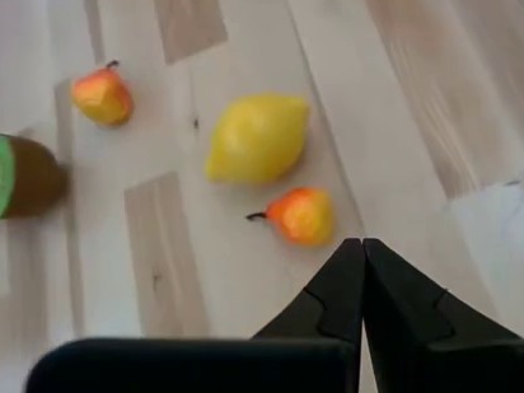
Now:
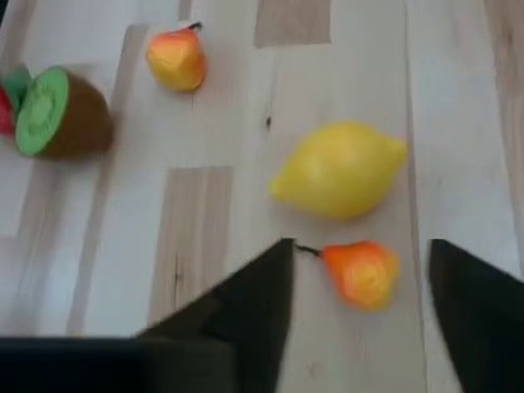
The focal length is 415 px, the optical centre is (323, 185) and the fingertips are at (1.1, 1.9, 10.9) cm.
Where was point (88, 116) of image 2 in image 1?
[38, 168]
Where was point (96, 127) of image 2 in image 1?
[49, 178]
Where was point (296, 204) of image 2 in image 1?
[230, 178]
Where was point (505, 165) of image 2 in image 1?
[400, 89]
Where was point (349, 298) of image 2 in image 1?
[296, 239]
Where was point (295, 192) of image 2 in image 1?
[223, 167]
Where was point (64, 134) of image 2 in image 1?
[21, 187]
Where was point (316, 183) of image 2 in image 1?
[236, 153]
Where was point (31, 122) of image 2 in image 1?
out of view
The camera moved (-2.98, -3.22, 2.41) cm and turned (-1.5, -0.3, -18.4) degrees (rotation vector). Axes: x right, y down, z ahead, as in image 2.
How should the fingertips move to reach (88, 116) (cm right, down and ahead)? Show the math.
Same point in image 1: (38, 168)
Lens distortion: small
With the camera's turn undone = (38, 168) rotated by (1.5, 0.3, 18.4) degrees = (62, 68)
Shift in y = 68 − 116 = -48 px
Pixels from centre = 68 − 185 = -117 px
Depth = (focal length × move down − pixels from centre × move ahead) ÷ shift = (415 × (-3.22) − (-117) × 2.41) ÷ (-48) = (-1336.3 − (-281.97)) ÷ (-48) = -1054.33 ÷ (-48) = 22.0 cm
Right of the camera = (x − centre x) × depth ÷ focal length = (88 − 323) × 22.0 ÷ 415 = -12.5 cm
Down from the camera = (y − centre y) × depth ÷ focal length = (116 − 185) × 22.0 ÷ 415 = -3.7 cm
Offset = (right, down, depth) − fingertips = (-12.5, -3.7, 22.0) − (1.1, 1.9, 10.9) = (-13.6, -5.6, 11.1) cm
Between the fingers? no
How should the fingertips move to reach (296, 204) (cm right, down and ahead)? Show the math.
Same point in image 1: (230, 178)
Lens distortion: small
With the camera's turn undone = (230, 178) rotated by (1.5, 0.3, 18.4) degrees = (241, 139)
Shift in y = 139 − 204 = -65 px
Pixels from centre = 139 − 185 = -46 px
Depth = (focal length × move down − pixels from centre × move ahead) ÷ shift = (415 × (-3.22) − (-46) × 2.41) ÷ (-65) = (-1336.3 − (-110.86)) ÷ (-65) = -1225.44 ÷ (-65) = 18.9 cm
Right of the camera = (x − centre x) × depth ÷ focal length = (296 − 323) × 18.9 ÷ 415 = -1.2 cm
Down from the camera = (y − centre y) × depth ÷ focal length = (204 − 185) × 18.9 ÷ 415 = 0.9 cm
Offset = (right, down, depth) − fingertips = (-1.2, 0.9, 18.9) − (1.1, 1.9, 10.9) = (-2.3, -1.0, 8.0) cm
Between the fingers? no
